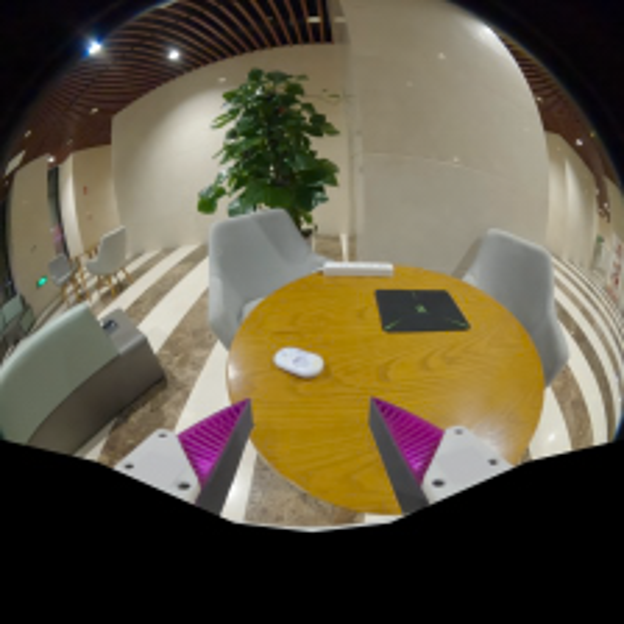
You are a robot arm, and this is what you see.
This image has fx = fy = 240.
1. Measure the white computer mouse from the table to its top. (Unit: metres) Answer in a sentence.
It's 0.024 m tall.
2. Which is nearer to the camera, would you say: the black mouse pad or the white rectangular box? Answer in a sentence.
It's the black mouse pad.
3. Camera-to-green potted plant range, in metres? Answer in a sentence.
It's about 1.375 m away.
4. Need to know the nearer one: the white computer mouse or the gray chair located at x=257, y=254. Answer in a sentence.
The white computer mouse is nearer.
